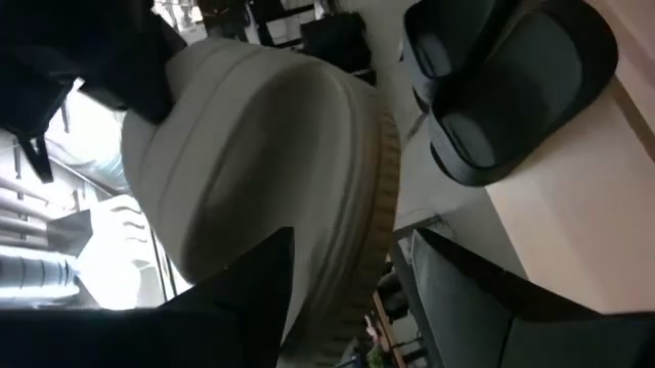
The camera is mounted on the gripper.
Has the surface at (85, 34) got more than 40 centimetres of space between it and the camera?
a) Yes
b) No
b)
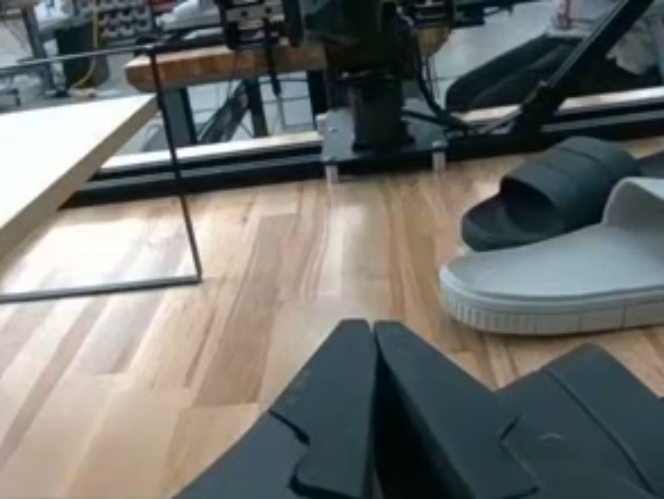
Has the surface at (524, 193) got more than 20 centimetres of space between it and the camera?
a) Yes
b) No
a)
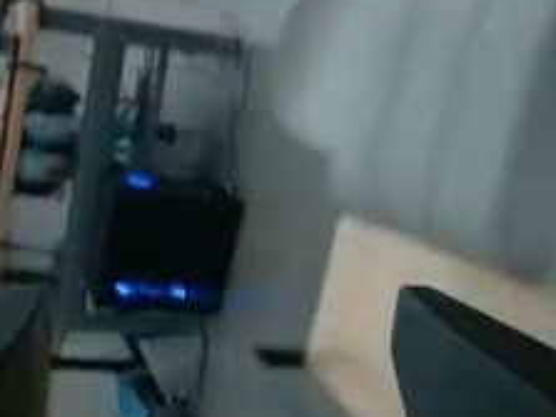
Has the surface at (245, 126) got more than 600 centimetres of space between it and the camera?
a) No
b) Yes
a)
